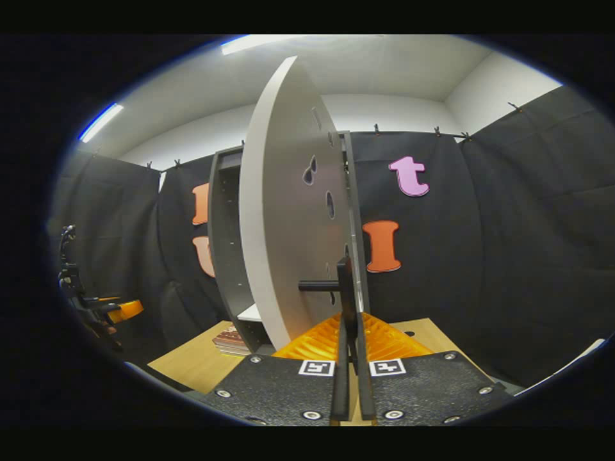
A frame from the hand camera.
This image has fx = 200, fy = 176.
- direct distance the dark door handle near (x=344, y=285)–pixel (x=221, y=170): 58.3 cm
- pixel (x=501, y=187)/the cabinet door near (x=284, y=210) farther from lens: Pixel (x=501, y=187)
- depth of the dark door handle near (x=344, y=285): 12.2 cm
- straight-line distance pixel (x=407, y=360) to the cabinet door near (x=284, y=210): 12.6 cm
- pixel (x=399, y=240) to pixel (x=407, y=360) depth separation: 83.9 cm
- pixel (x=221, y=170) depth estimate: 54.1 cm
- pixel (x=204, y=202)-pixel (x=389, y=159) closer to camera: Pixel (x=389, y=159)
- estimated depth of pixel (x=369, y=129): 111.5 cm
